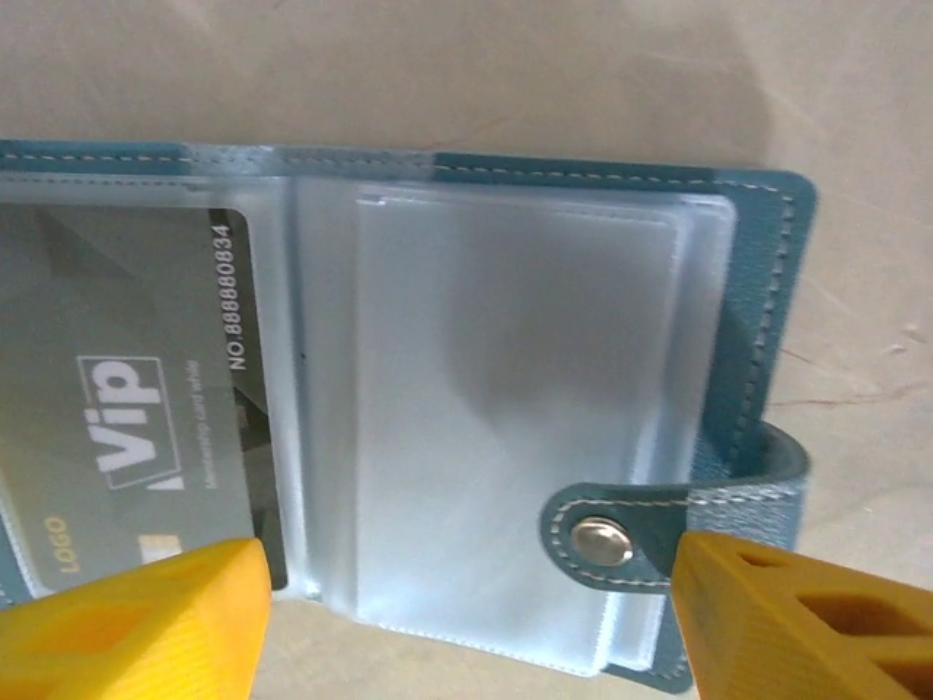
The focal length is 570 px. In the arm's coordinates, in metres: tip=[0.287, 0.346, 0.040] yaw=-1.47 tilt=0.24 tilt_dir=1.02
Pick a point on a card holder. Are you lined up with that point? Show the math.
Card holder: at (510, 410)
Spot straight below the gripper: (488, 500)
Gap right in the image ≈ 0.005 m
Gap up in the image ≈ 0.020 m
Image right, in the arm's axes = (cos(yaw), sin(yaw)) = (cos(-1.47), sin(-1.47)) = (0.101, -0.995)
Image up, in the arm's axes = (-sin(yaw), cos(yaw)) = (0.995, 0.101)
Move = gap right × image right + gap up × image up = 0.005 × (0.101, -0.995) + 0.020 × (0.995, 0.101) = (0.020, -0.003) m
Target = tip + move = (0.287, 0.346) + (0.020, -0.003) = (0.307, 0.343) m
Length of the move = √(0.020² + (-0.003)²) = 0.02022 m
Lined up (within 0.02 m)? 0.02022 ≥ 0.02, so no
